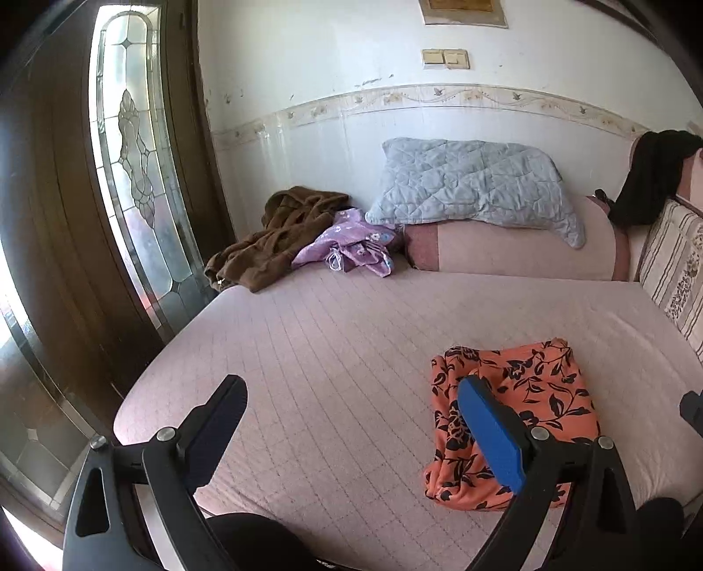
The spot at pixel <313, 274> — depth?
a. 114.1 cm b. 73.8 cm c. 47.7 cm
b. 73.8 cm
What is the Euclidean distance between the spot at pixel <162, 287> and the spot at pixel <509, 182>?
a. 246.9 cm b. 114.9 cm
b. 114.9 cm
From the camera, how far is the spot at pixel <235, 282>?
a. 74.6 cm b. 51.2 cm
a. 74.6 cm
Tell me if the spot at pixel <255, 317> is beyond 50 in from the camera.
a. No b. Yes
a. No
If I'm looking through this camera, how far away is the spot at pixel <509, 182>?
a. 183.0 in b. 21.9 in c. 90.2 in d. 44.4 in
b. 21.9 in
